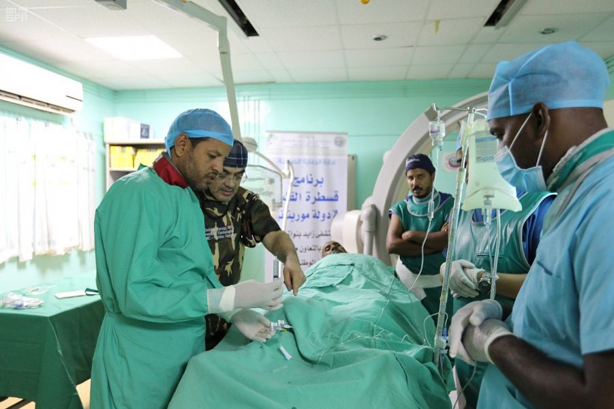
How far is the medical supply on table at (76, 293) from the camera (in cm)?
235.0
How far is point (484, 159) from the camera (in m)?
1.255
